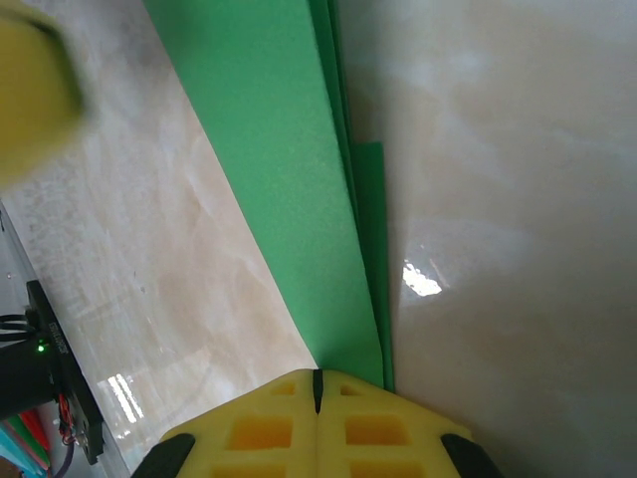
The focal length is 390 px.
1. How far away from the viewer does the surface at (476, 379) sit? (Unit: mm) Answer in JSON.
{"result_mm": 67}
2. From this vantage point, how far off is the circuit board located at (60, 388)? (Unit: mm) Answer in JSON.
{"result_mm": 355}
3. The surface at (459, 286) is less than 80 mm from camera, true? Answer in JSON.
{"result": true}
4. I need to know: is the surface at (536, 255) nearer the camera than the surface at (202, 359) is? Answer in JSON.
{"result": true}
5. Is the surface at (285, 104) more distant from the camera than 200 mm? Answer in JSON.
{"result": false}
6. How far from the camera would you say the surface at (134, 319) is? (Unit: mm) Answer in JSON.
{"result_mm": 196}
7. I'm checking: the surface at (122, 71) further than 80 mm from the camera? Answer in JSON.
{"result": true}
